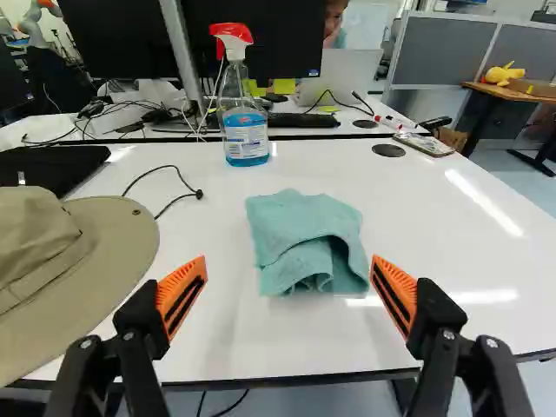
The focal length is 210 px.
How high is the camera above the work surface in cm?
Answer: 23.2 centimetres.
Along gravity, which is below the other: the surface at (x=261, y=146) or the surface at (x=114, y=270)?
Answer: The surface at (x=114, y=270).
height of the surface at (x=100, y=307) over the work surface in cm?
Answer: 1.5 centimetres.
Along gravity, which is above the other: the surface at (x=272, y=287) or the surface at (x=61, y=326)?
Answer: The surface at (x=272, y=287).
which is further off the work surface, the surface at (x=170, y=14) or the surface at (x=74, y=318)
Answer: The surface at (x=170, y=14).
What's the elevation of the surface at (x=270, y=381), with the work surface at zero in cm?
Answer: 0.0 centimetres.
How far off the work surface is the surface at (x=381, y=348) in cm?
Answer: 0.0 centimetres.
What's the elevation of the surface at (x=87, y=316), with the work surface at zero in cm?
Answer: 1.6 centimetres.
